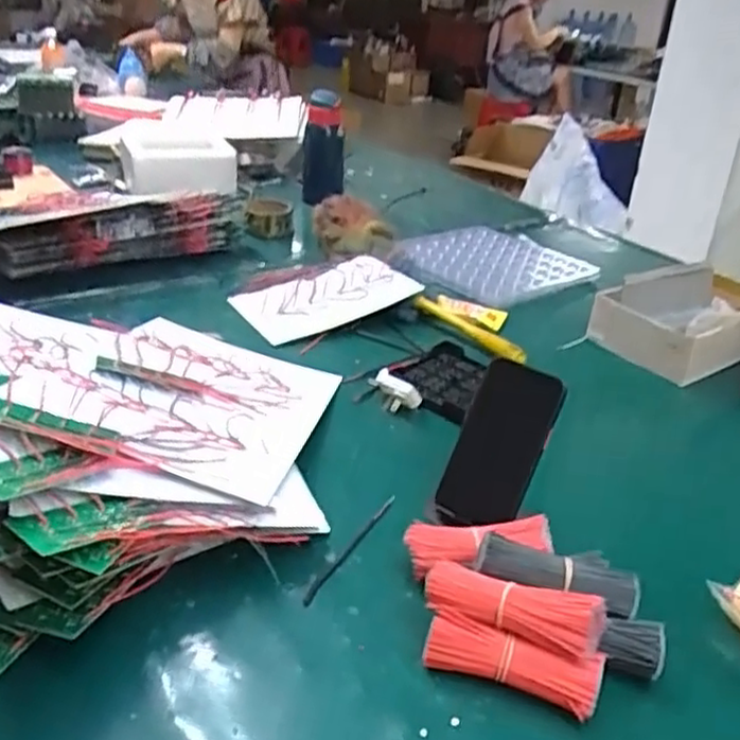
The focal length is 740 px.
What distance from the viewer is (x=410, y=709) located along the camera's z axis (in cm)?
48.8

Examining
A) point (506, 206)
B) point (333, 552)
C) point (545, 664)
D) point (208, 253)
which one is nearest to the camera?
point (545, 664)

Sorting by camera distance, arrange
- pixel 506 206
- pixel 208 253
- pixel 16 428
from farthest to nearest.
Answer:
pixel 506 206, pixel 208 253, pixel 16 428

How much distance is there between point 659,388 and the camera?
3.040 feet

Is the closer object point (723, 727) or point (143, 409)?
point (723, 727)

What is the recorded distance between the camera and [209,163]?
4.632ft

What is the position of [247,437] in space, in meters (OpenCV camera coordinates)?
(-0.112, 0.062, 0.677)

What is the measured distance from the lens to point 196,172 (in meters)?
1.412

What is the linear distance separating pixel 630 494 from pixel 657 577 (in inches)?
4.38

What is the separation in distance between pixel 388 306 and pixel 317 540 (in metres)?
0.437

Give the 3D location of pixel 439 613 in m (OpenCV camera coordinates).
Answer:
(0.049, 0.172, 0.516)

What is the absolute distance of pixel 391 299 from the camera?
1009 mm

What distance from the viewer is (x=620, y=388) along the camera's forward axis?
95.5cm

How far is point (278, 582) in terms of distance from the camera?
584 mm

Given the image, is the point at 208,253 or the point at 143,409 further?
the point at 208,253

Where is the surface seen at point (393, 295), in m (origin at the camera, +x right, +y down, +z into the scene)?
(0.033, -0.102, 1.016)

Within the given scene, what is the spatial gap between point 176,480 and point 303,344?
36.6cm

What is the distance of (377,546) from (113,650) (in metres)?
0.218

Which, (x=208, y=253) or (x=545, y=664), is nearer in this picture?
(x=545, y=664)

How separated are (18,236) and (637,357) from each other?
0.826 metres

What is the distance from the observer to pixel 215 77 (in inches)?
107.82

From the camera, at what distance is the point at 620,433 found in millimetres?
961

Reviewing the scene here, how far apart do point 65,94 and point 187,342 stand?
3.983 feet
